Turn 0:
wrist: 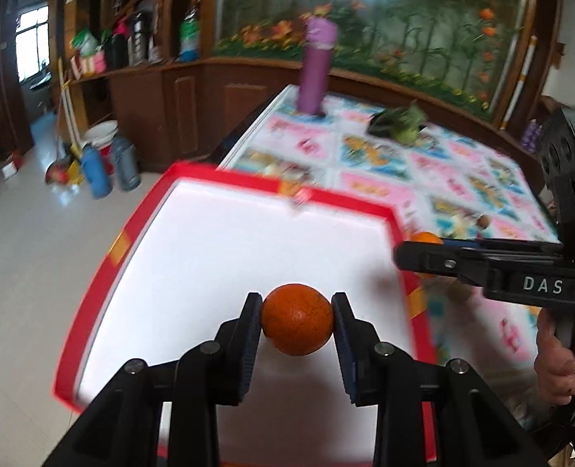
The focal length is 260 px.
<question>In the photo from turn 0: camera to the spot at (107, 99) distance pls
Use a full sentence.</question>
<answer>The scene depth at the spot at (107, 99) is 141.0 cm.</answer>
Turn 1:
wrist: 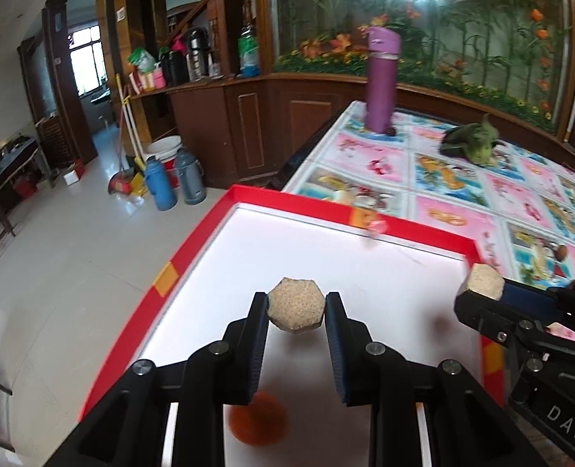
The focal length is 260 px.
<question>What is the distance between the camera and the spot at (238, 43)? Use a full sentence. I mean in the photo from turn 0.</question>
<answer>The distance from the camera to the spot at (238, 43) is 109.5 cm.</answer>
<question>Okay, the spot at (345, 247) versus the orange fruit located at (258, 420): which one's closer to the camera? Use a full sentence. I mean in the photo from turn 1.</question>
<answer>The nearer to the camera, of the spot at (345, 247) and the orange fruit located at (258, 420), is the orange fruit located at (258, 420).</answer>
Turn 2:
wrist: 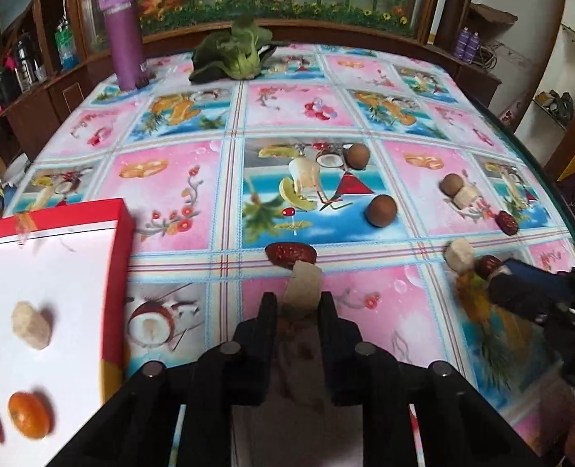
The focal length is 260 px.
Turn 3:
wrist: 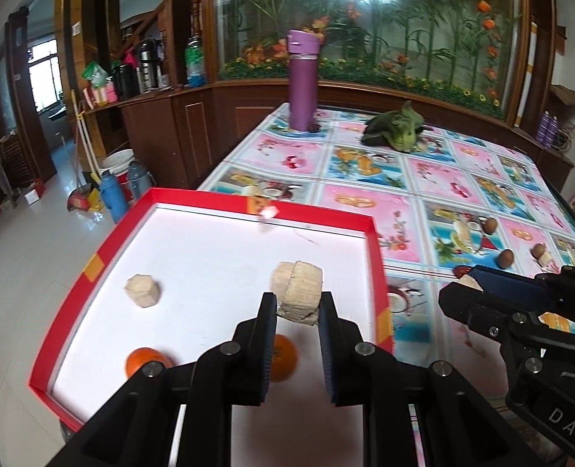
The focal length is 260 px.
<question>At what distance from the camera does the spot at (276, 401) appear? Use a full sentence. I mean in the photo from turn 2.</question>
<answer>Looking through the camera, the spot at (276, 401) is about 11.4 cm away.</answer>
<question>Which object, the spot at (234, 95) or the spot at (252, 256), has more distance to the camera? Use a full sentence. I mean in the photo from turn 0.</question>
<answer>Of the spot at (234, 95) and the spot at (252, 256), the one sitting further away is the spot at (234, 95).</answer>
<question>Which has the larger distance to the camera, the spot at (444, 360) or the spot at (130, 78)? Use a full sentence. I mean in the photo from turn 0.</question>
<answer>Between the spot at (444, 360) and the spot at (130, 78), the greater distance from the camera belongs to the spot at (130, 78).</answer>
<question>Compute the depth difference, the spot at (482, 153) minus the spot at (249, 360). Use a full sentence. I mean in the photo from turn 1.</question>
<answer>The distance from the camera to the spot at (482, 153) minus the distance to the spot at (249, 360) comes out to 27.7 cm.</answer>
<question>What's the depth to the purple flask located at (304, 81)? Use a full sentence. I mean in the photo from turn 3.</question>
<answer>Looking through the camera, the purple flask located at (304, 81) is about 45.2 cm away.</answer>
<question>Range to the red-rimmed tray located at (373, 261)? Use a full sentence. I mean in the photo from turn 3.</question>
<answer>The red-rimmed tray located at (373, 261) is at a depth of 22.5 cm.</answer>
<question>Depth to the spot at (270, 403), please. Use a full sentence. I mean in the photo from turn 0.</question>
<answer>The spot at (270, 403) has a depth from the camera of 14.3 cm.</answer>
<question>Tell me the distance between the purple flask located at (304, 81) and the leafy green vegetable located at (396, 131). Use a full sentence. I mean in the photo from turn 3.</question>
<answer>Measured point to point, the purple flask located at (304, 81) and the leafy green vegetable located at (396, 131) are 20.8 cm apart.</answer>
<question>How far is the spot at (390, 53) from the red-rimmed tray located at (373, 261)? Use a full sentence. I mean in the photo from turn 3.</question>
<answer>Going straight from the spot at (390, 53) to the red-rimmed tray located at (373, 261) covers 134.7 cm.</answer>
